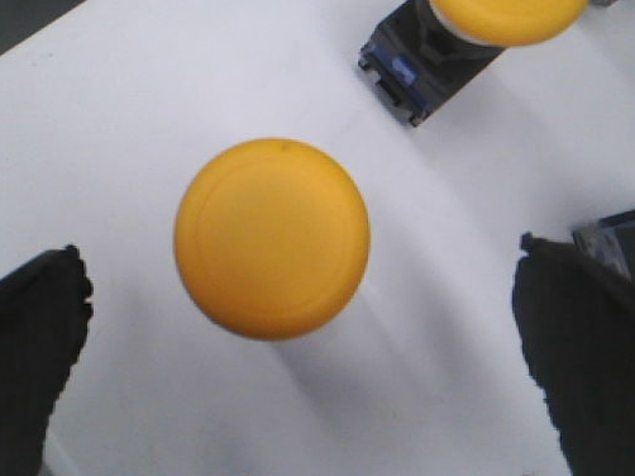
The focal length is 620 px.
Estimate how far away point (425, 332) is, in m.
0.190
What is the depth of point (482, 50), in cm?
14.8
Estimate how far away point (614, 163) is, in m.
0.205
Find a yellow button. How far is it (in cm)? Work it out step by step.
Pixel: (272, 238)
Opposite edges: (271, 139), (271, 338)
Apparent span = 338 - 139 = 199 px
True span ≈ 3.8 cm
Depth = focal length × true span / apparent span = 620 × 3.8 / 199 = 11.8 cm
